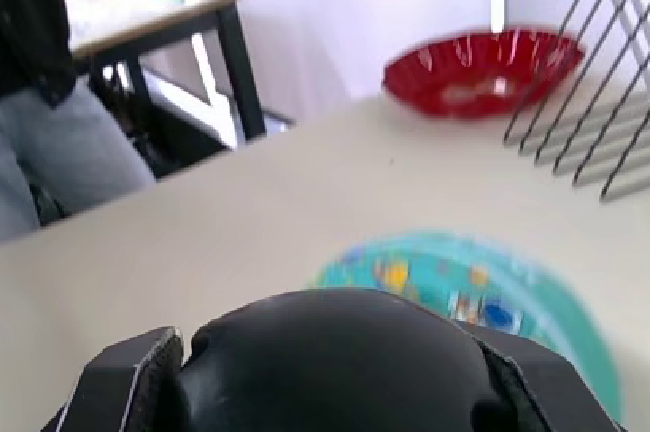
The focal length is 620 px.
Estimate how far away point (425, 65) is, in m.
0.84
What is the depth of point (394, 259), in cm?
26.4
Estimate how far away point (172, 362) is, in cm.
8.6
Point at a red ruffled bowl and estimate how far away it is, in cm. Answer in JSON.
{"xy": [474, 75], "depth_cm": 82.6}
